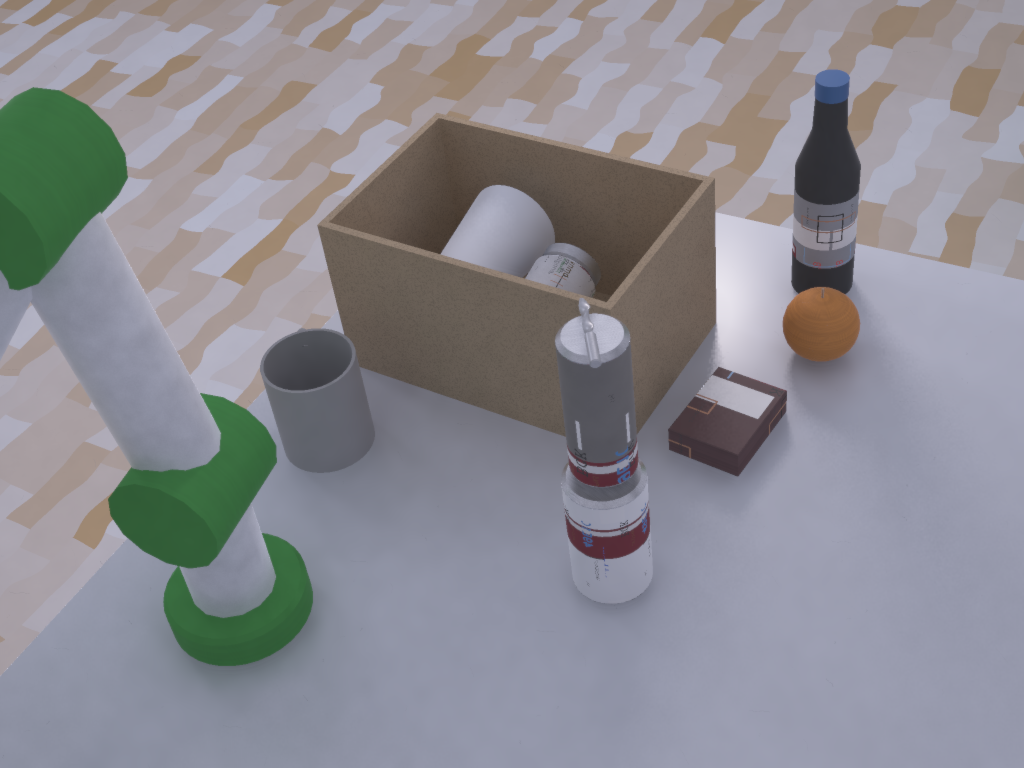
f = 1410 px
Q1. Tell me the distance from the viewpoint to the box at (727, 421). Use metres.
A1. 1.2 metres

Q2. What's the camera depth reading for the can at (609, 537)? Use metres.
A2. 1.1 metres

Q3. Which is farther away in this picture, the surface at (835, 45) or the surface at (350, 316)?
A3. The surface at (835, 45)

Q4. Of the two, the surface at (944, 662) and the bottle at (826, 193), which one is farther back?
A4. The bottle at (826, 193)

Q5. Under 0.7 metres from the camera, the surface at (204, 579)?
A5. No

